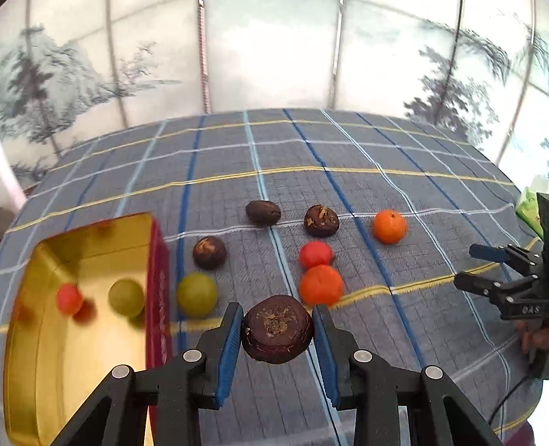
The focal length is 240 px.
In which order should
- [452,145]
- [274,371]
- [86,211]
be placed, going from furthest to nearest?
[452,145] > [86,211] > [274,371]

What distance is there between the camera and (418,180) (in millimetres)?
375

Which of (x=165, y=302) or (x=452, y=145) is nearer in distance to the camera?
(x=165, y=302)

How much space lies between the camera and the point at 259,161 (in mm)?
385

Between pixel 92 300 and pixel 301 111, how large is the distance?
0.60 m

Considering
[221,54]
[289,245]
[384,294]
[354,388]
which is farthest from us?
[221,54]

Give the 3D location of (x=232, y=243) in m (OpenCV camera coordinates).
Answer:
(-0.045, 0.021, 0.257)

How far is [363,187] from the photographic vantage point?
13.48 inches

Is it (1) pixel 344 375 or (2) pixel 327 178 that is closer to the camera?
(1) pixel 344 375

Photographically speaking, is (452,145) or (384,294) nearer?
(384,294)

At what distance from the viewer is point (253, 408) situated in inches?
5.49

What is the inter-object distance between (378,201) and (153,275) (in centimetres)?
29.1

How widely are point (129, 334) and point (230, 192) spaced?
0.22 m

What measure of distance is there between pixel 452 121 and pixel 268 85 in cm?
83.4

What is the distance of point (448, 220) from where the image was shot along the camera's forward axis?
301 mm

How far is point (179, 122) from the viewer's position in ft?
1.77

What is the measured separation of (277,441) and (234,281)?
14.8cm

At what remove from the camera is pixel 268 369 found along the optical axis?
0.16m

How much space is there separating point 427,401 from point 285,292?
0.17 m

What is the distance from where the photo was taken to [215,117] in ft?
1.80

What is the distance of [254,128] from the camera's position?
1.607ft

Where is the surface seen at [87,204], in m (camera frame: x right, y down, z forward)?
(-0.305, -0.039, 0.312)

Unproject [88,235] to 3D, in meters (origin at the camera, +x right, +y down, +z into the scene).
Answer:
(-0.206, 0.008, 0.212)
